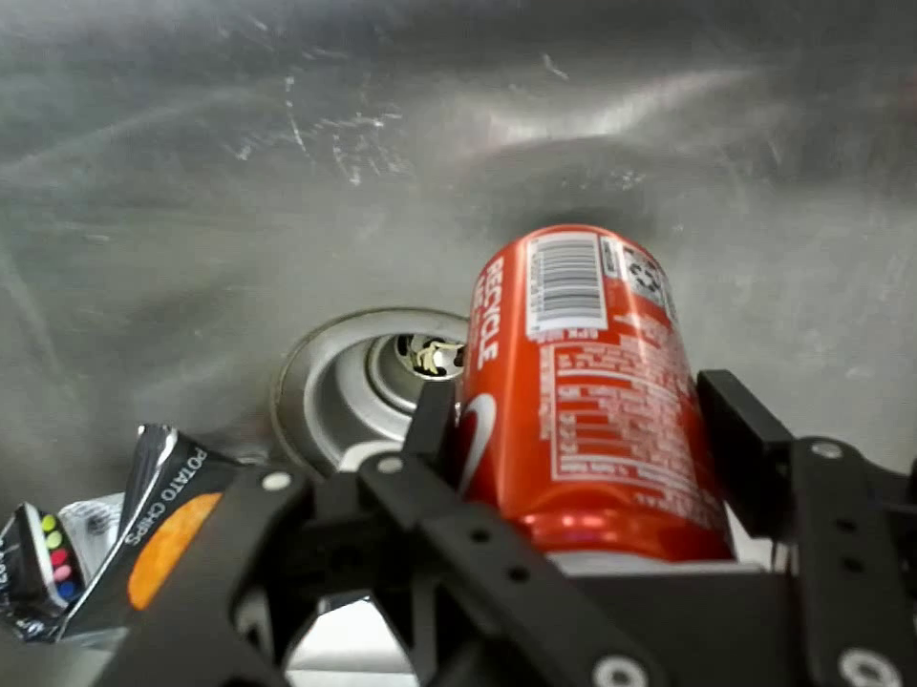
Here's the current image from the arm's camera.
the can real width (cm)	5.1
